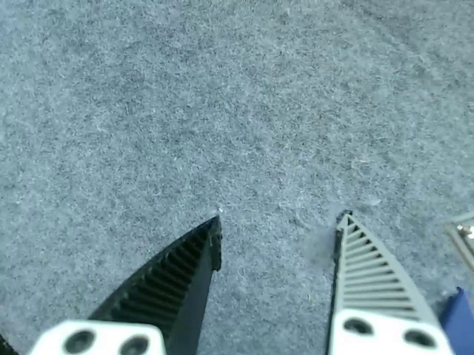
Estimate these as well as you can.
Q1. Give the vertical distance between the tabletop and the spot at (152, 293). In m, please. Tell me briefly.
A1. It's 0.110 m up.

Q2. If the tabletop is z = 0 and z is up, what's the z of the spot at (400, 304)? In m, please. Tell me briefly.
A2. It's 0.112 m up.

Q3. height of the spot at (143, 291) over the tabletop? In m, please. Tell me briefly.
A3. It's 0.111 m up.

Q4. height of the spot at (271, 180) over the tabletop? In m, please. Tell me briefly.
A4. Its height is 0.000 m.

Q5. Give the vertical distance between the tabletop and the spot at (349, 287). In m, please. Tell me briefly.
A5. Its height is 0.105 m.

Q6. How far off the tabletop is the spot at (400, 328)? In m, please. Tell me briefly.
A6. Its height is 0.123 m.

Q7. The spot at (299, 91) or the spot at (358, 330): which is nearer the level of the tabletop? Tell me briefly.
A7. It's the spot at (299, 91).

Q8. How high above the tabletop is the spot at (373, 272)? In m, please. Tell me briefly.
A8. It's 0.100 m up.

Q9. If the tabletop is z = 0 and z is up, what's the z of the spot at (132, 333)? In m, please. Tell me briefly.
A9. It's 0.129 m up.

